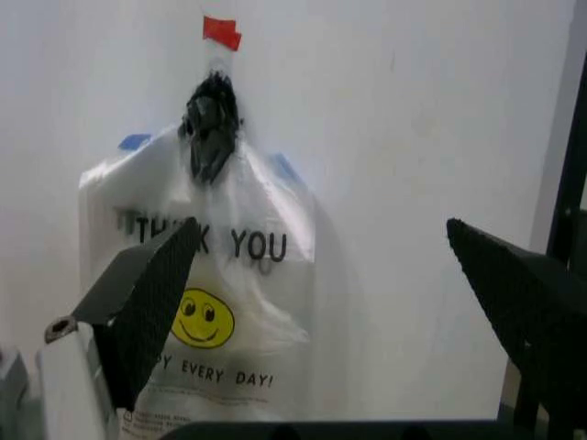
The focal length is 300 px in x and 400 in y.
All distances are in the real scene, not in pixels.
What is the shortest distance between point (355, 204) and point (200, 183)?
0.762 ft

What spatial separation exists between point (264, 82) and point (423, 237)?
0.991 feet

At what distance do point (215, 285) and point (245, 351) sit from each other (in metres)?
0.08

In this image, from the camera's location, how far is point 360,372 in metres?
0.48

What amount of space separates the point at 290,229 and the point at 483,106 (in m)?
0.32

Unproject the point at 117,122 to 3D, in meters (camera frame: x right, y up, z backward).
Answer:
(-0.273, 0.118, -0.467)

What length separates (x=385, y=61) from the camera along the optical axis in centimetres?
44.1

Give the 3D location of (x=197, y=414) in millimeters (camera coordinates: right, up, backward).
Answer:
(-138, -212, -436)

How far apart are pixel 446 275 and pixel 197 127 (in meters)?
0.41

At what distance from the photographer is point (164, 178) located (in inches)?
17.22

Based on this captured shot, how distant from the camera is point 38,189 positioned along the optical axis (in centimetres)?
48.1

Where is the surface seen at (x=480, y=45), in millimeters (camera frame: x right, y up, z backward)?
(278, 195, -434)

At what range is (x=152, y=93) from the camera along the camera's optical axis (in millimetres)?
460

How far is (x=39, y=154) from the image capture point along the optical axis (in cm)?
47.6

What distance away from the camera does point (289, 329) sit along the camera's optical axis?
16.00 inches

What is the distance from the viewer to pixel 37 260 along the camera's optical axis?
0.49 m

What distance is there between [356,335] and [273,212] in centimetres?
20.3

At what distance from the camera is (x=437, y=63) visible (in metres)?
0.44
